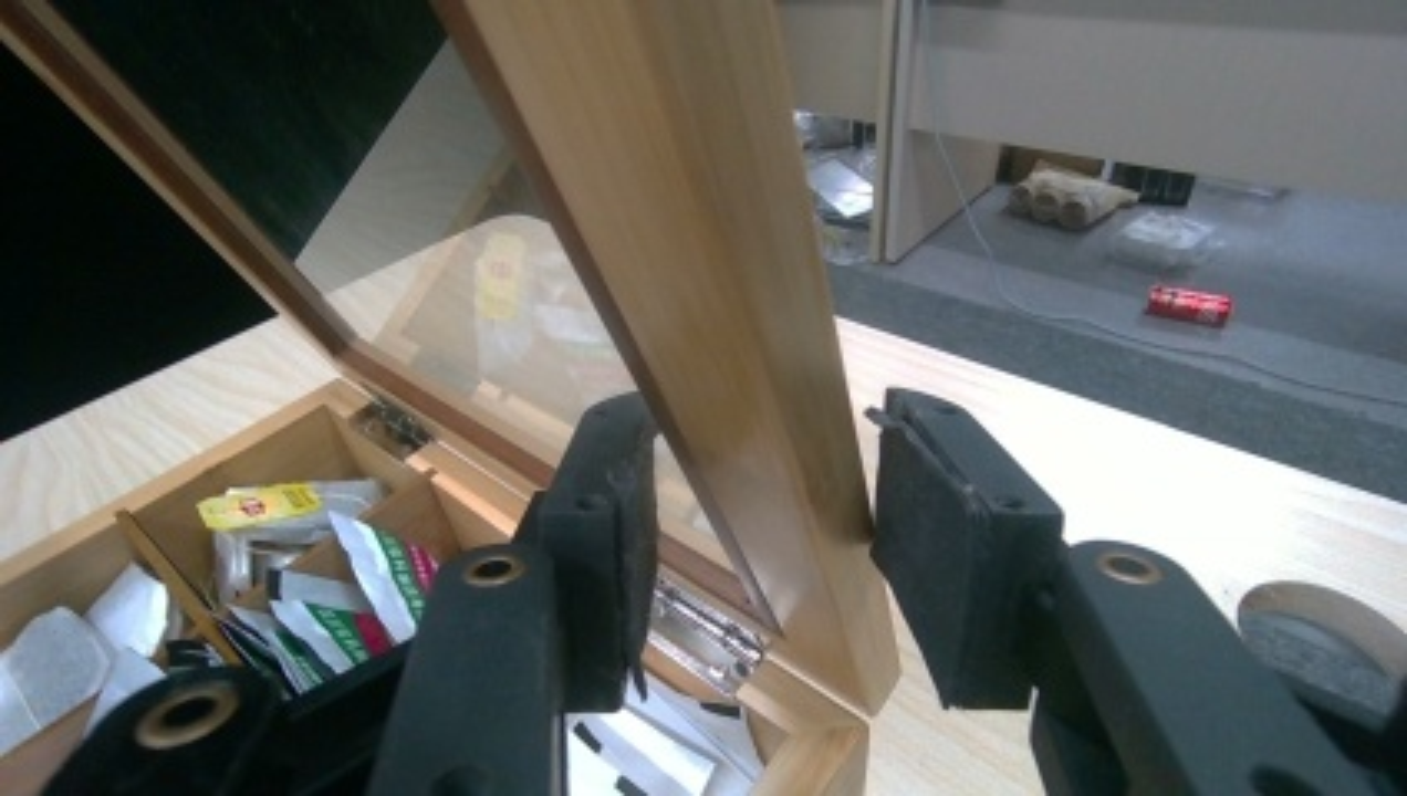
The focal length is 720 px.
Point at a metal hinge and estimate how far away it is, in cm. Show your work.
Location: (701, 638)
Edges: (682, 664), (715, 611)
Size in pixels = √((715 − 682)² + (664 − 611)²) = 62 px
Physical size ≈ 1.5 cm
Distance from the camera = focal length × physical size / size in pixels = 720 × 1.5 / 62 = 17.4 cm
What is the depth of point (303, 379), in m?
0.411
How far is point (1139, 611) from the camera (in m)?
0.061
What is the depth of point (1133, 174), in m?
1.867
